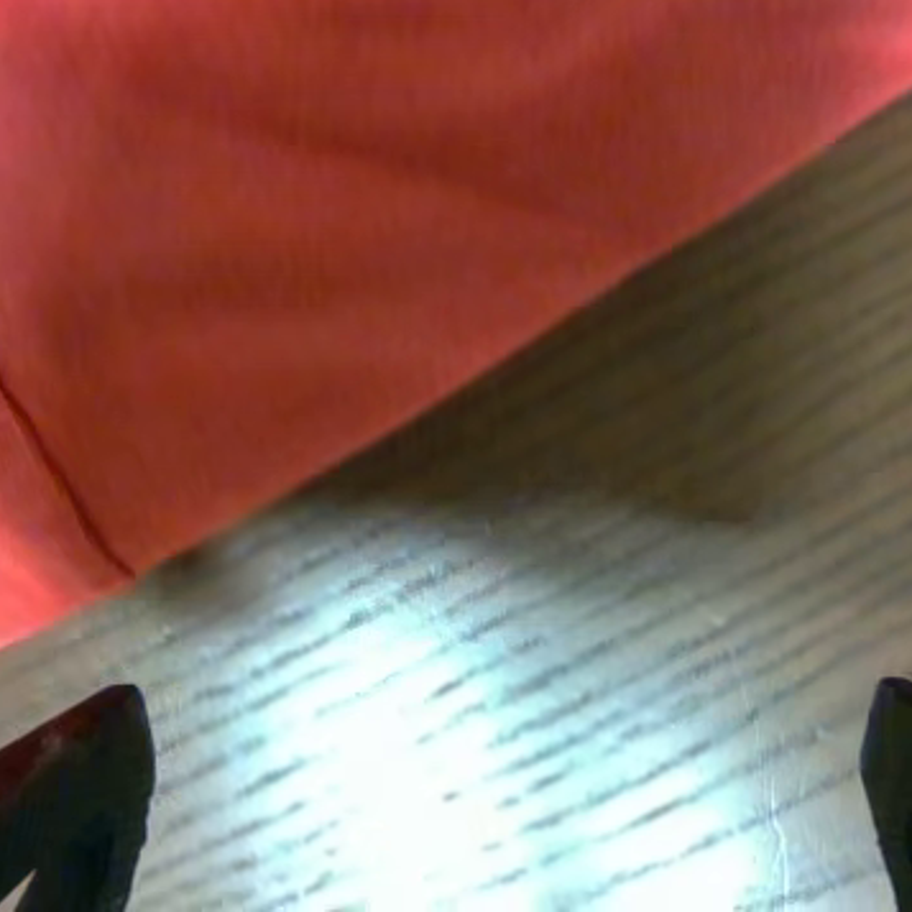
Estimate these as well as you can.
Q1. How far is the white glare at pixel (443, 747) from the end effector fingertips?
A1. 3 centimeters in a straight line.

